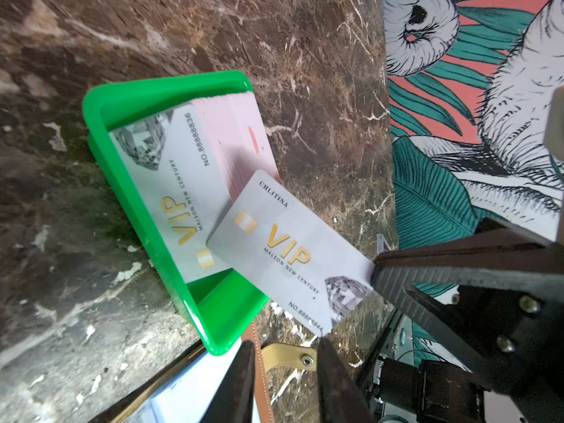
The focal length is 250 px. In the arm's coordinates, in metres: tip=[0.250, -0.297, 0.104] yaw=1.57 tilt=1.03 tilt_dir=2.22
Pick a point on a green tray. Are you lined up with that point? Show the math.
Green tray: pixel (221, 300)
Spot straight below the gripper: (200, 325)
Error right in the picture ≈ 0.034 m
Error up in the picture ≈ 0.001 m
Picture right, in the arm's axes = (cos(yaw), sin(yaw)) = (cos(1.57), sin(1.57)) = (0.001, 1.000)
Picture up, in the arm's axes = (-sin(yaw), cos(yaw)) = (-1.000, 0.001)
Move = error right × picture right + error up × picture up = 0.034 × (0.001, 1.000) + 0.001 × (-1.000, 0.001) = (-0.001, 0.034) m
New position = tip + move = (0.250, -0.297) + (-0.001, 0.034) = (0.249, -0.263) m
Distance to move = √((-0.001)² + 0.034²) = 0.034 m
Lined up (within 0.02 m)? 0.034 ≥ 0.02, so no
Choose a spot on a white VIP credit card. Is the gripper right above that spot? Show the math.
White VIP credit card: pixel (277, 243)
Spot straight below the gripper: (200, 325)
Error right in the picture ≈ 0.021 m
Error up in the picture ≈ 0.038 m
Picture right, in the arm's axes = (cos(yaw), sin(yaw)) = (cos(1.57), sin(1.57)) = (0.001, 1.000)
Picture up, in the arm's axes = (-sin(yaw), cos(yaw)) = (-1.000, 0.001)
Move = error right × picture right + error up × picture up = 0.021 × (0.001, 1.000) + 0.038 × (-1.000, 0.001) = (-0.038, 0.021) m
New position = tip + move = (0.250, -0.297) + (-0.038, 0.021) = (0.212, -0.276) m
Distance to move = √((-0.038)² + 0.021²) = 0.043 m
Lined up (within 0.02 m)? 0.043 ≥ 0.02, so no
